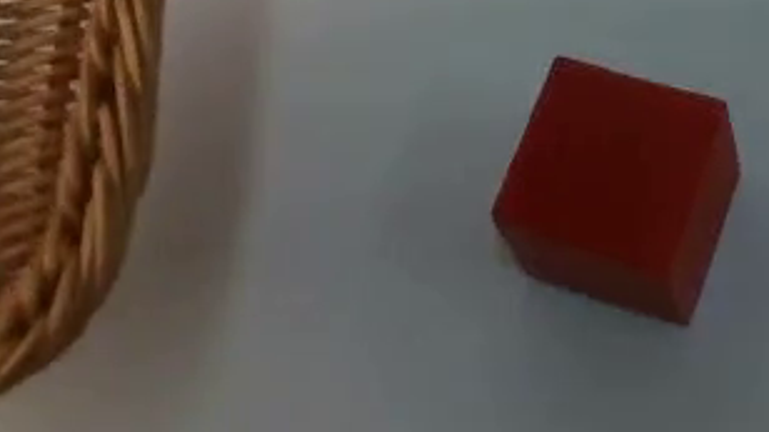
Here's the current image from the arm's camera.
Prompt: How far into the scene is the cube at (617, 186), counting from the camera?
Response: 39.1cm

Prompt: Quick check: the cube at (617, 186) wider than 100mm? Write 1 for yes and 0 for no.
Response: 0

